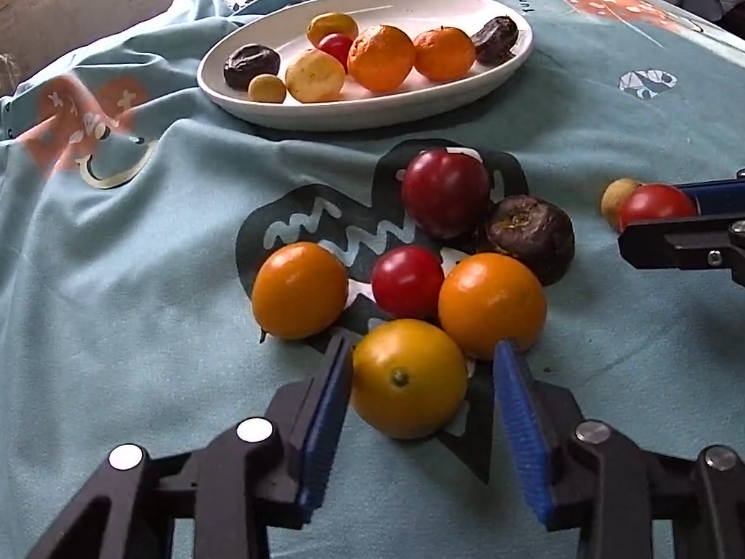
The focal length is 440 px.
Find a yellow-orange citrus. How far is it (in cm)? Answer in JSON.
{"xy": [410, 387], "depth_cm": 11.6}
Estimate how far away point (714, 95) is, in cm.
27.9
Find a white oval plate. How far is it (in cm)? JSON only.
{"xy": [348, 113], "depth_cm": 22.4}
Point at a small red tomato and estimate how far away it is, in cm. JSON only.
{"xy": [408, 280], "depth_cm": 16.1}
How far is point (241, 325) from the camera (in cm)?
17.2
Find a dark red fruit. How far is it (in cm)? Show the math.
Position in the image: (445, 192)
Edge pixels: (447, 149), (447, 239)
Span in pixels = 239 - 149 = 90 px
True span ≈ 3.9 cm
Depth = focal length · true span / span in pixels = 440 · 3.9 / 90 = 19.1 cm
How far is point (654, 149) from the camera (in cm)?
22.5
